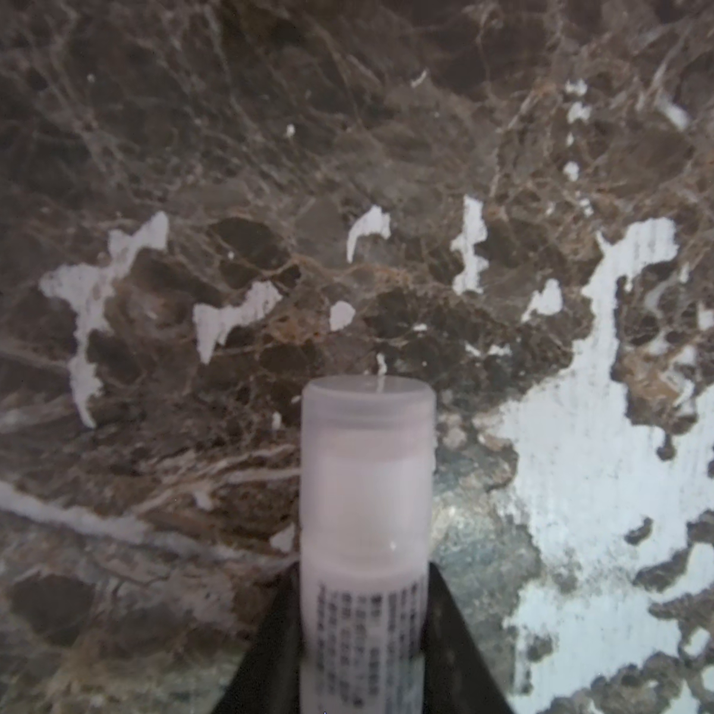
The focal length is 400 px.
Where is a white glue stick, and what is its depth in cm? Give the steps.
Position in the image: (372, 573)
Endpoints: (301, 543), (429, 546)
Size in the image = √((429 - 301)² + (546 - 543)²) = 128 px
True size ≈ 2.3 cm
Depth = focal length × true size / size in the image = 400 × 2.3 / 128 = 7.2 cm
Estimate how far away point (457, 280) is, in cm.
9.4
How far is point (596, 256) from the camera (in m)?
0.100
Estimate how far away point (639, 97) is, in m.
0.096
